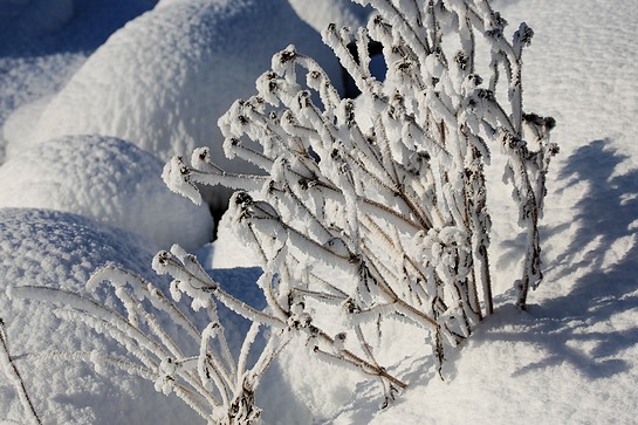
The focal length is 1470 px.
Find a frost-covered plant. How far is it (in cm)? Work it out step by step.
Location: (345, 199)
Opposite edges: (158, 386), (523, 26)
Apparent size = √((523 − 158)² + (386 − 26)²) = 513 px
Actual size ≈ 60.0 cm
Depth = focal length × actual size ÷ apparent size = 1470 × 60.0 ÷ 513 = 171.9 cm
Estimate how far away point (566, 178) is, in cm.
191.1
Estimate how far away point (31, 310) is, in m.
1.879
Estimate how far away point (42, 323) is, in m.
1.870
